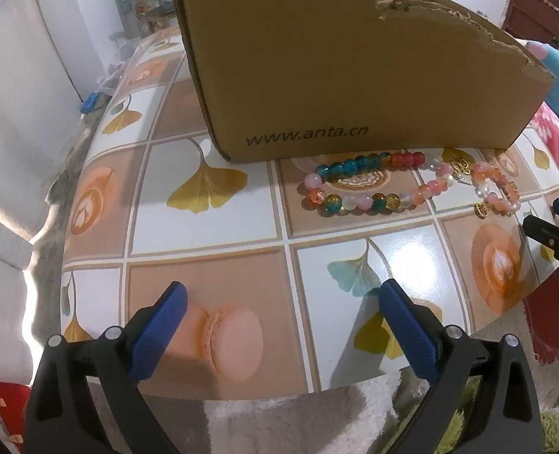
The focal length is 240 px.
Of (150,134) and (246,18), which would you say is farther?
(150,134)

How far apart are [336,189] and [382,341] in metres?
0.092

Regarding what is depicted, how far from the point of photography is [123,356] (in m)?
0.058

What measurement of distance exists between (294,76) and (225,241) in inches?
3.69

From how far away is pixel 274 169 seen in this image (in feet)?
0.501

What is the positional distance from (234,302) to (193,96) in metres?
0.194

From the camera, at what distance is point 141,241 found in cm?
13.1

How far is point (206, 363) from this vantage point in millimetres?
103

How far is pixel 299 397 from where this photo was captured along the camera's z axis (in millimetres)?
97

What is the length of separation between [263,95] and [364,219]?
0.088 meters

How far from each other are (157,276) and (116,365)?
3.03 inches

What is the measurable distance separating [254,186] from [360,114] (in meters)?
0.078

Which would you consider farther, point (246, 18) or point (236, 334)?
point (236, 334)

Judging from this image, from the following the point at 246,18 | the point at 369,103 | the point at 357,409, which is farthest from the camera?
the point at 369,103

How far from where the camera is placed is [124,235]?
13.3 cm

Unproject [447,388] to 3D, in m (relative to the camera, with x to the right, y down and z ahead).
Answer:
(0.044, 0.043, 0.040)

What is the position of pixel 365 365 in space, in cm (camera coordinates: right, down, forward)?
(4.3, 7.0, 10.0)

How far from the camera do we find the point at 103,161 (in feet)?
0.537

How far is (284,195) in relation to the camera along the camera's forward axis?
143mm

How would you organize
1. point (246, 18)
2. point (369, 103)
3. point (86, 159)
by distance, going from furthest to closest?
point (86, 159), point (369, 103), point (246, 18)

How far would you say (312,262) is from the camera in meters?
0.124

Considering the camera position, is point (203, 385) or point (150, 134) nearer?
point (203, 385)

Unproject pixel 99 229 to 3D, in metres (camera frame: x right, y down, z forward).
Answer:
(-0.127, 0.003, 0.135)
